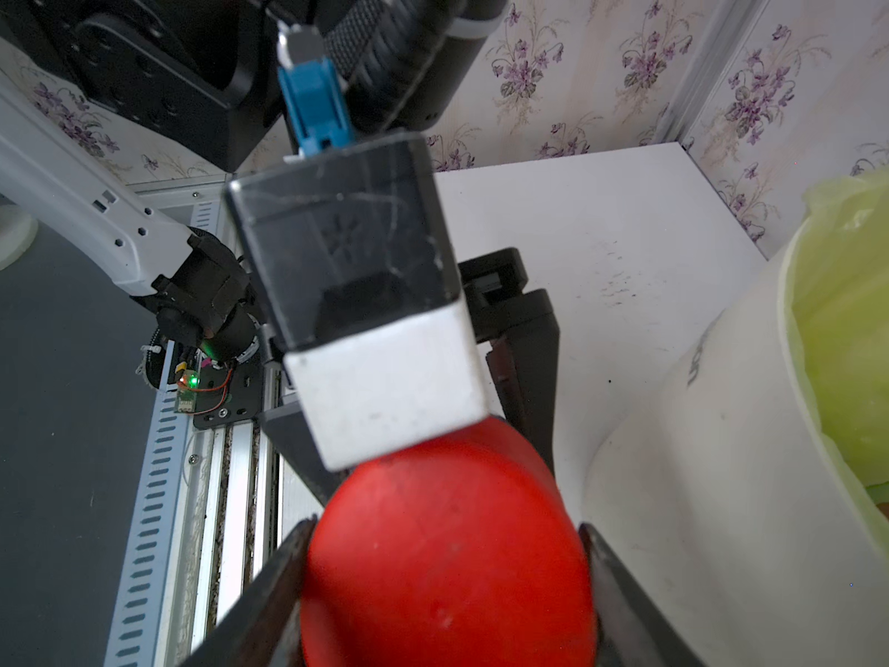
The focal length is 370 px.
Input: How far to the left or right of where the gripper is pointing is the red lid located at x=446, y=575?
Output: Something like 0.001 m left.
